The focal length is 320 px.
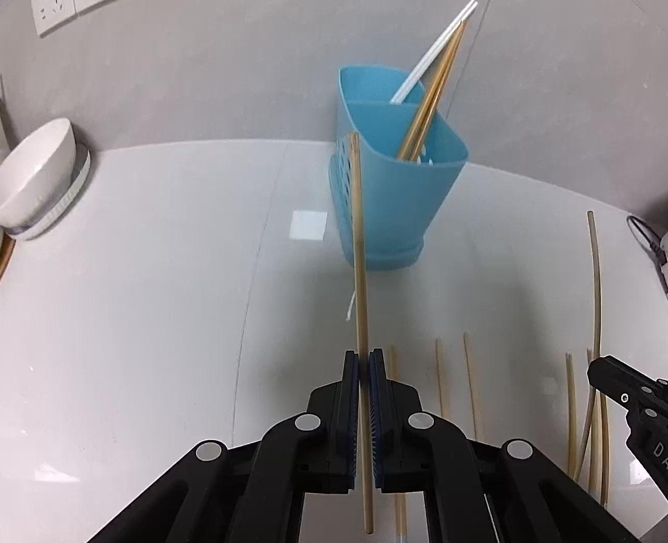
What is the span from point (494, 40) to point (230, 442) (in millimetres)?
466

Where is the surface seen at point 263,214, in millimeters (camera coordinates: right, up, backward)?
(-76, 61, -330)

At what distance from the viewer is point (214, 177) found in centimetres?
35.6

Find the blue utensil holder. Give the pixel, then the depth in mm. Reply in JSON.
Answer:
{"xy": [394, 190], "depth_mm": 214}

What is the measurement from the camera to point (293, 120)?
14.50 inches

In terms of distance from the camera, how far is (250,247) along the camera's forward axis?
0.308 m

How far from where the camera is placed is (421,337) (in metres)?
0.272

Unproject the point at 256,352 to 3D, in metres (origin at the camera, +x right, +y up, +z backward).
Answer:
(-0.066, -0.068, -0.256)

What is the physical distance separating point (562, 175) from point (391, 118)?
340 mm

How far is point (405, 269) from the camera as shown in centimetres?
30.7

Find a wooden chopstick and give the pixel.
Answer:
[359, 268]

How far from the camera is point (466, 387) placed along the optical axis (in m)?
0.249

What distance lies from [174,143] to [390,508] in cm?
50.1

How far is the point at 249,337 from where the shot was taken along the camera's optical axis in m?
0.262

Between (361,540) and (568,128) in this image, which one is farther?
(568,128)

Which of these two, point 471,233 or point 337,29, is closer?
point 337,29

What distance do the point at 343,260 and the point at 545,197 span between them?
0.337m

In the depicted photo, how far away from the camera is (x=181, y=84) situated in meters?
0.310
